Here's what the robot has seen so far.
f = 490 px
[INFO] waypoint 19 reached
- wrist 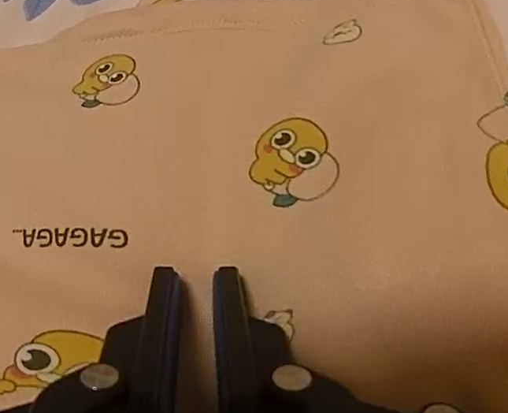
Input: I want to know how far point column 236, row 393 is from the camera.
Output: 7.6cm.
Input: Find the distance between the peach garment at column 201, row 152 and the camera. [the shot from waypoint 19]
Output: 13.3cm.
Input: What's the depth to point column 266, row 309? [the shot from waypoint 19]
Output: 10.5cm.
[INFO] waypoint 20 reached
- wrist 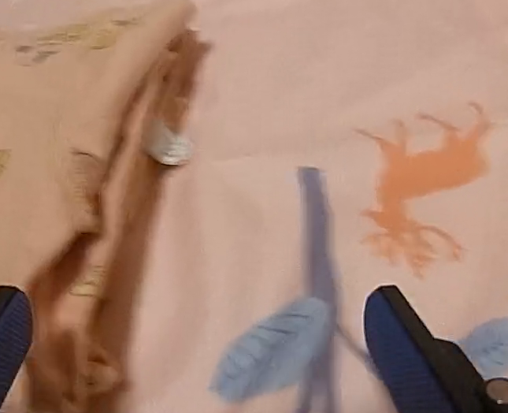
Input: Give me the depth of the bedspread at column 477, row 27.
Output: 22.8cm.
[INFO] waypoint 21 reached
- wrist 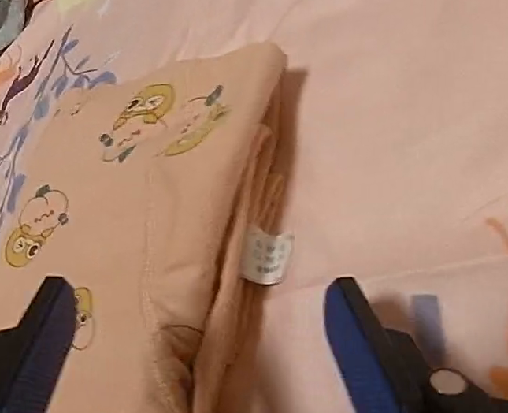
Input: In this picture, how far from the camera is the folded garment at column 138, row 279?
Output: 16.6cm.
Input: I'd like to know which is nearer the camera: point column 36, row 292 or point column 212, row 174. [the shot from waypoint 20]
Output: Point column 36, row 292.
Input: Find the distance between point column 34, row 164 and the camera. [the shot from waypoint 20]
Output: 17.6cm.
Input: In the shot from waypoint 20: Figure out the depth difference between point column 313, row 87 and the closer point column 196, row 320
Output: 6.9cm.
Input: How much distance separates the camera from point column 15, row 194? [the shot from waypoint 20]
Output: 17.0cm.
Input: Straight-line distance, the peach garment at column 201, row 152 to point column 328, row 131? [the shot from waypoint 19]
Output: 3.5cm.
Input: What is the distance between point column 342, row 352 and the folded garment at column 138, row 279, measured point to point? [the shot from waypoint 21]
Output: 8.4cm.
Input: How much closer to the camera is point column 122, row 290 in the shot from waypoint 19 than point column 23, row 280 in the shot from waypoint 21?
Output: 10.9cm.
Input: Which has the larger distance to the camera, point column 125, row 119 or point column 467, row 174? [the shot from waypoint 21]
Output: Point column 125, row 119.
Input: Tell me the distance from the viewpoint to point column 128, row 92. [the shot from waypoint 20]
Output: 19.0cm.
